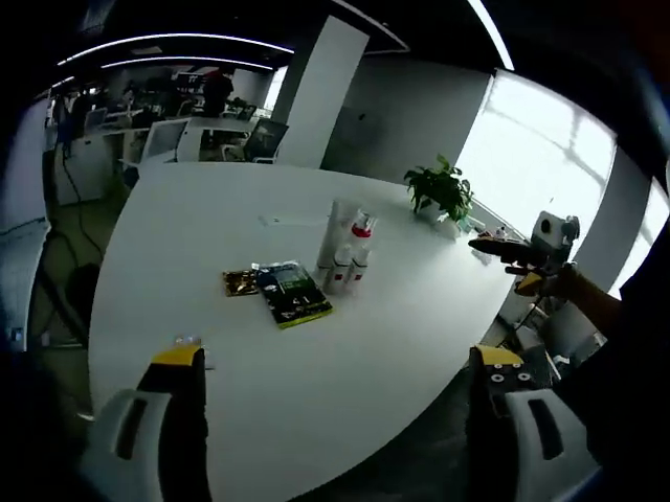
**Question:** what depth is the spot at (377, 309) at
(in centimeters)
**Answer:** 46.6 centimeters.

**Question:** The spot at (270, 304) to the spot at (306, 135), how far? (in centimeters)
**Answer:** 288.2 centimeters.

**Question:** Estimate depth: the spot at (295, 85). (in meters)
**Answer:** 2.230 meters.

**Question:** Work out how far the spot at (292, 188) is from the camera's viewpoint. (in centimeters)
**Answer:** 87.4 centimeters.

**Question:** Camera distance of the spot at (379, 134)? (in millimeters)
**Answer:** 2981 millimeters.

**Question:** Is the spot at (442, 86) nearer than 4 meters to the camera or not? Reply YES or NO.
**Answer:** YES.

